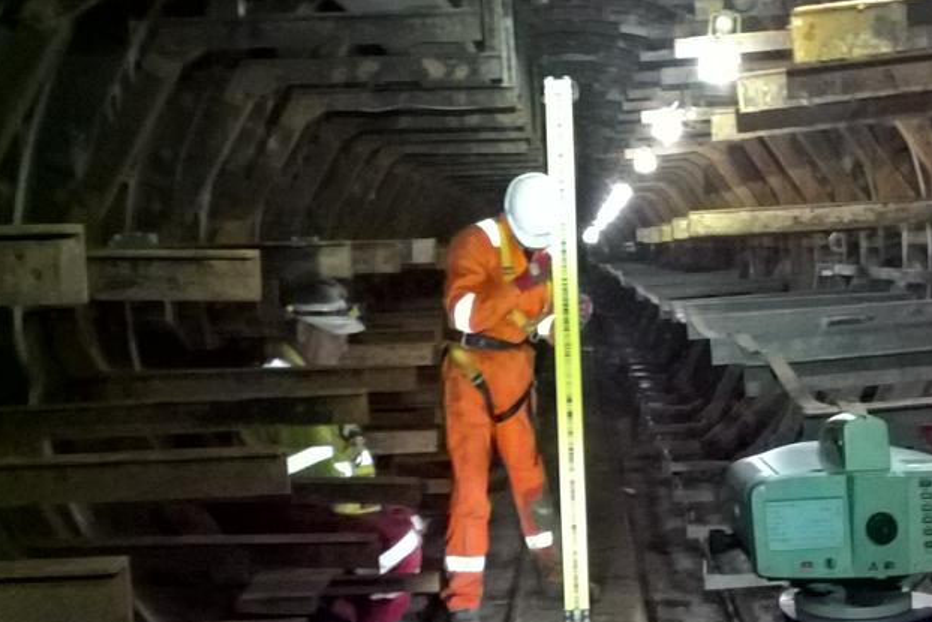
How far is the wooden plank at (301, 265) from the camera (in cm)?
430.1
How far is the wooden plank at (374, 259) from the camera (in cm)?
486.7
